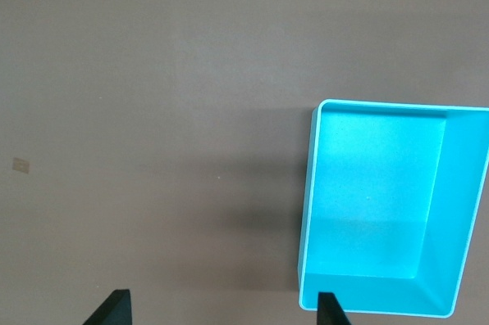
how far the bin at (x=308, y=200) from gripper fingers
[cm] 32.5 centimetres
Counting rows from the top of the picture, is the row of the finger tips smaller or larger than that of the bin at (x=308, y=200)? larger
